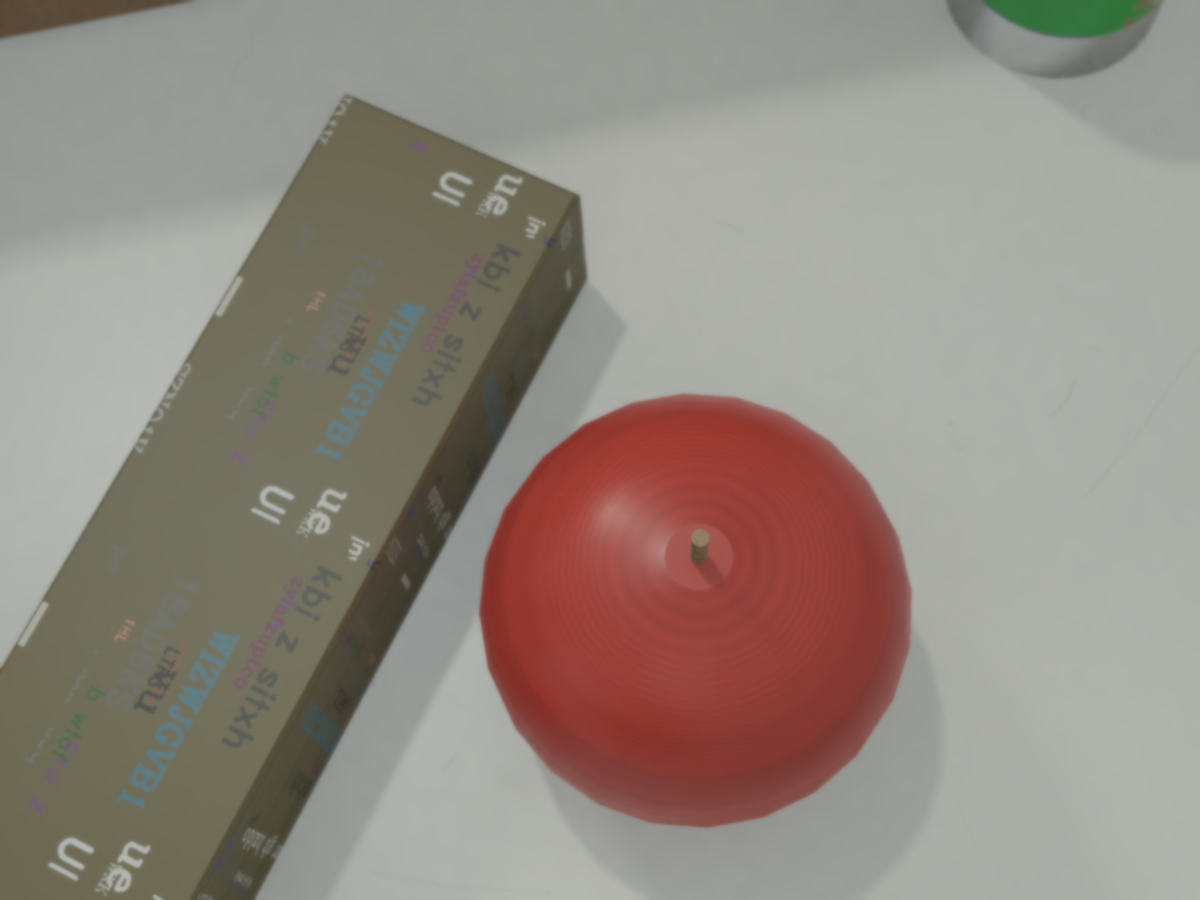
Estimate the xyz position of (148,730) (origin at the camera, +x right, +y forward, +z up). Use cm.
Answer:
(-7.0, 28.5, -4.4)

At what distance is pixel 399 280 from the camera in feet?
1.009

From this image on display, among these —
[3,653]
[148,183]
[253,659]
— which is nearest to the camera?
[253,659]

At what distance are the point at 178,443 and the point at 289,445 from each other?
18 millimetres

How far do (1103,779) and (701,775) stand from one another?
0.282 feet

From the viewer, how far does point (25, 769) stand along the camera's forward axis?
0.283m

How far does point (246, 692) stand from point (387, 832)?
4.4 cm

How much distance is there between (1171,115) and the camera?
354mm

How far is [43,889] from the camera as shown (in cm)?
27.8

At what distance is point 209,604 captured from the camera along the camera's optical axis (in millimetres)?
291

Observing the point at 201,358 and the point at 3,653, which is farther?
the point at 3,653

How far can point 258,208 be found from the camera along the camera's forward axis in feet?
1.160

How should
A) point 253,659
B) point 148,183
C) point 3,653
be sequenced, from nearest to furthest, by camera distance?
point 253,659, point 3,653, point 148,183

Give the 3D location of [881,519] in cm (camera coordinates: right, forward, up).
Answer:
(4.3, 28.1, -1.1)

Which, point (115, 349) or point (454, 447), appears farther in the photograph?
point (115, 349)

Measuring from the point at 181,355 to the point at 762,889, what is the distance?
14.5 centimetres

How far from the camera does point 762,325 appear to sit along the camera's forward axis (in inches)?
13.49

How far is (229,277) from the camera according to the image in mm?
349

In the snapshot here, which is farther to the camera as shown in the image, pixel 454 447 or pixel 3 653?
pixel 3 653

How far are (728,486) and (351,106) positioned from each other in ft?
0.338

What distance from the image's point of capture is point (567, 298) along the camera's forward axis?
1.106 feet

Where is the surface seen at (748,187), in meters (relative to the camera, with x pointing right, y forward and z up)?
(0.029, 0.352, 0.050)

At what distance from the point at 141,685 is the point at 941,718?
0.444 feet
